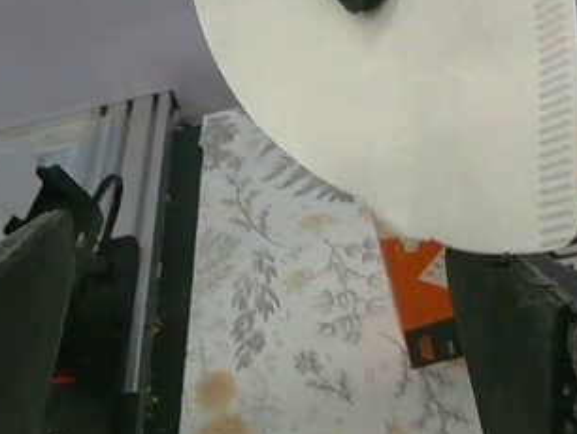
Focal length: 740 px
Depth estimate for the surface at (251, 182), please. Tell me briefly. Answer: Roughly 65.3 cm from the viewpoint.
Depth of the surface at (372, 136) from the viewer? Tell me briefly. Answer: Roughly 15.0 cm.
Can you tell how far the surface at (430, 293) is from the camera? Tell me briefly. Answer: 11.1 cm from the camera.
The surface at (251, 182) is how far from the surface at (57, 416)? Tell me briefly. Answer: Straight line: 56.0 cm.
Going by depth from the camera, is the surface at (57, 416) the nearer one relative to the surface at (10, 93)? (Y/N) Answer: Y.
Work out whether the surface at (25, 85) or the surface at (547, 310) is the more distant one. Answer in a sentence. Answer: That's the surface at (25, 85).
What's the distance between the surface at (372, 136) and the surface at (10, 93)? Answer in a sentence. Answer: It comes to 70.5 cm.
